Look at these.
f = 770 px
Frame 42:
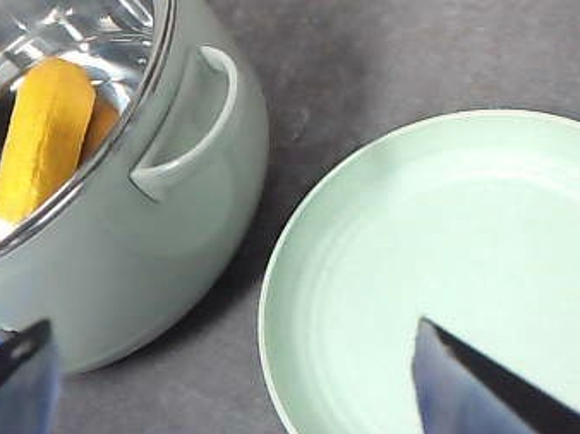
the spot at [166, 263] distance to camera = 37 cm
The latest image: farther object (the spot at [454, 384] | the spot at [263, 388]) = the spot at [263, 388]
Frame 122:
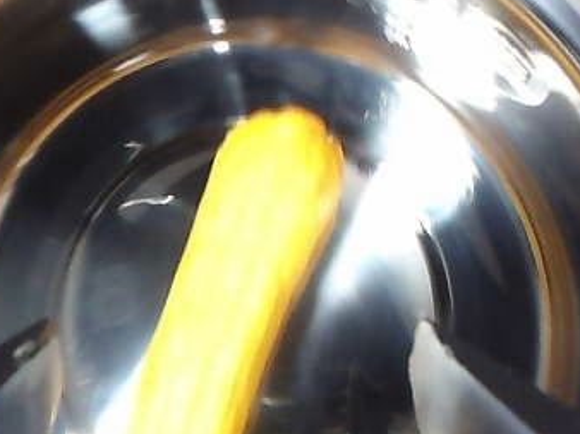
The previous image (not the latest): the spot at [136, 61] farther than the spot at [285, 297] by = 8 cm
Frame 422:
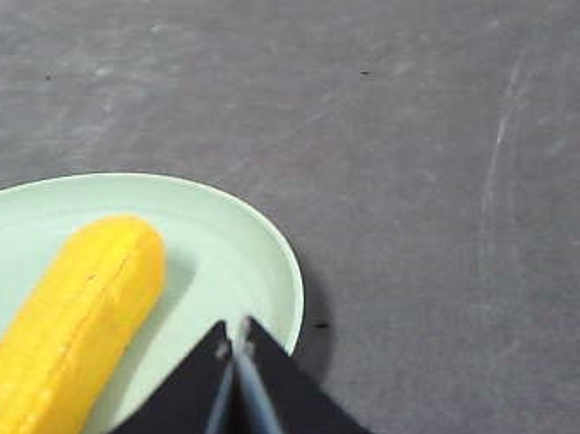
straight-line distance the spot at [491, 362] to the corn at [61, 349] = 16 cm
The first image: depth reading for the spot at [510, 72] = 43 cm
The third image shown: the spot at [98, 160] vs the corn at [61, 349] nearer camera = the corn at [61, 349]
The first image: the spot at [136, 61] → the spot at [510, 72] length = 22 cm
